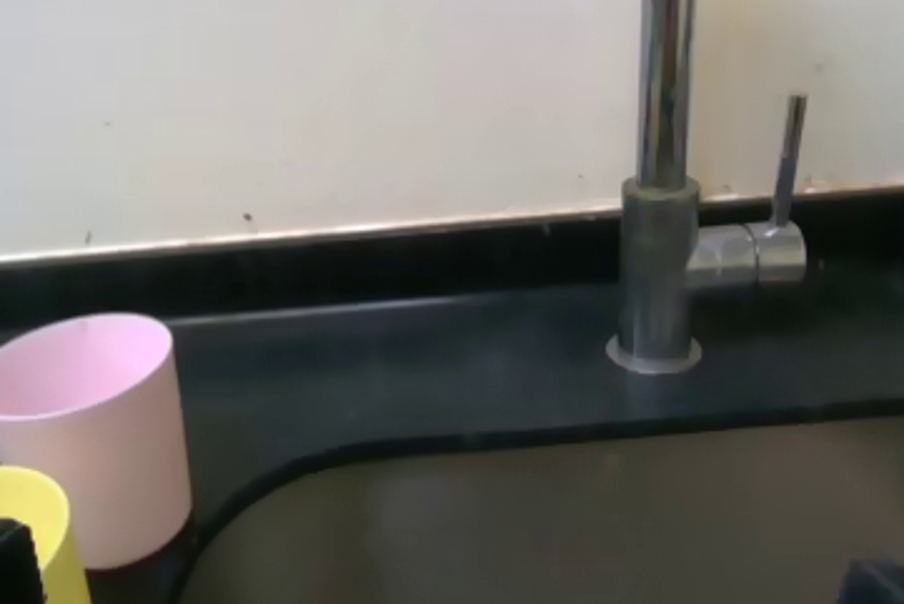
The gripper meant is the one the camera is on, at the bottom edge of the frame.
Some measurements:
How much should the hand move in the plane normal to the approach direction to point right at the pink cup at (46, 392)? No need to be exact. Left by 16 cm and down by 12 cm.
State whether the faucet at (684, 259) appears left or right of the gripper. Right.
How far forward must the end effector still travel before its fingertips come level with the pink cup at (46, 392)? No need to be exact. 20 cm.
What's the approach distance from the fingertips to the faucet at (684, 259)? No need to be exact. 28 cm.
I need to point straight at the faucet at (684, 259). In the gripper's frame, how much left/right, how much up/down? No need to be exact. Right by 11 cm and down by 9 cm.
